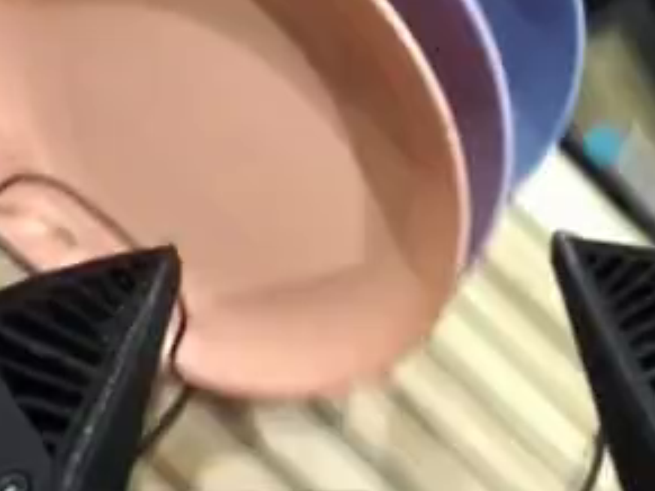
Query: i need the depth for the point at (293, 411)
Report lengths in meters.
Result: roughly 0.324 meters
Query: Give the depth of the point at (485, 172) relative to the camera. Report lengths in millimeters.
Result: roughly 229 millimeters
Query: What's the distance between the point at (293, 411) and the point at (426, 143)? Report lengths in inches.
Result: roughly 5.6 inches
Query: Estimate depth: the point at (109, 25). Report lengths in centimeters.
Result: roughly 24.9 centimeters
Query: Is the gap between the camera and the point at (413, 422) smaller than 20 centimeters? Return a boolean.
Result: false
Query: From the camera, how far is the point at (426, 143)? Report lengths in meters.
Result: roughly 0.221 meters
